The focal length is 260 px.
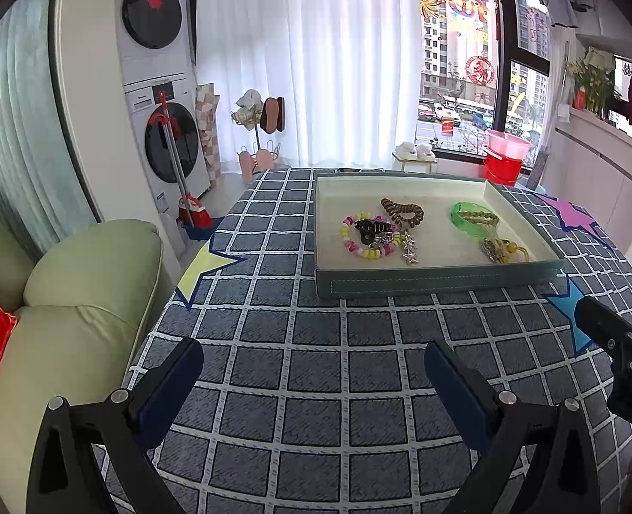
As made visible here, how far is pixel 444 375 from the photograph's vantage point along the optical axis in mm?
82

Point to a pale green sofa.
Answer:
(74,314)

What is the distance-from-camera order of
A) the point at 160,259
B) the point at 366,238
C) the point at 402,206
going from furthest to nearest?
the point at 160,259 > the point at 402,206 > the point at 366,238

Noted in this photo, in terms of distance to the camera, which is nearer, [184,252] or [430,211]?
[430,211]

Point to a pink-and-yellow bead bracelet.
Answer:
(349, 241)

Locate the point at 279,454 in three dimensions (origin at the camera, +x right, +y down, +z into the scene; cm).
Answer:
(-2.2, 12.2, 12.9)

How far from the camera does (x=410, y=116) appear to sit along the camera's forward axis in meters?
1.541

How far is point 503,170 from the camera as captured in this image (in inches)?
57.57

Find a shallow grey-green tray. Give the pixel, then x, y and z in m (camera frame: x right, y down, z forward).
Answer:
(438,281), at (0.109, 0.022, 0.216)

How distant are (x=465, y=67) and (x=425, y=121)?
1.909ft

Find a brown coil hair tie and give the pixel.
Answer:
(404,213)

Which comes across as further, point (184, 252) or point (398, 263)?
point (184, 252)

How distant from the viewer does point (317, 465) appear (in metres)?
0.123

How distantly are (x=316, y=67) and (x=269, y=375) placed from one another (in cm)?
181.3

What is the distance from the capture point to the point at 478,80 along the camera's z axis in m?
1.379

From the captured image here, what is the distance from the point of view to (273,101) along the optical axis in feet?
4.727

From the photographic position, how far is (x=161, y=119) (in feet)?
2.890

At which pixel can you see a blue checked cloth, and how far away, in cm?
(309, 357), 18.6 cm

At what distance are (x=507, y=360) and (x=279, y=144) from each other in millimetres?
1920

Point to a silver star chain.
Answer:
[410,249]

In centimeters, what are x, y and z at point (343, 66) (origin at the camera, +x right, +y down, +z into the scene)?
(18.4, -122.9, 138.5)

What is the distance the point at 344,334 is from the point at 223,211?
1485 millimetres

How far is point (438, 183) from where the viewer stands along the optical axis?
14.48 inches
